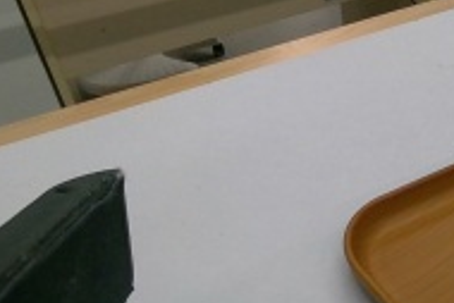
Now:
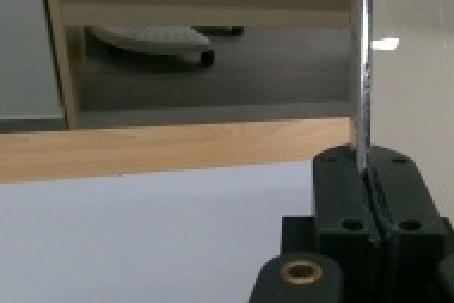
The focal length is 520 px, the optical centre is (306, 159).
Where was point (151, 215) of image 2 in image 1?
[252, 96]
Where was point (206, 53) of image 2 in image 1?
hidden
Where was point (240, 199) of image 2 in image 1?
[318, 69]
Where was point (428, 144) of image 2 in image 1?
out of view
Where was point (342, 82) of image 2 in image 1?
hidden
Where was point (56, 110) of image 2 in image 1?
hidden
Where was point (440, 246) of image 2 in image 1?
on the gripper
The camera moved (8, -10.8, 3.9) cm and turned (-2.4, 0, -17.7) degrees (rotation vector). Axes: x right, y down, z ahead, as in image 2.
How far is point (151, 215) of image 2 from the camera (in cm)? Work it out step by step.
Same point in image 1: (252, 96)
Lens distortion: small
With the camera's turn undone = (252, 96) rotated by (2.4, 0, 17.7) degrees = (277, 61)
Shift in y = 61 − 215 = -154 px
Pixels from centre = 61 − 159 = -98 px
Depth = (focal length × move down − pixels from centre × move ahead) ÷ shift = (520 × (-10.8) − (-98) × 3.9) ÷ (-154) = (-5616 − (-382.2)) ÷ (-154) = -5233.8 ÷ (-154) = 34.0 cm
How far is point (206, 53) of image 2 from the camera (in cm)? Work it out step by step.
Same point in image 1: hidden, so can't triangulate
Estimated depth ≈ 184.8 cm
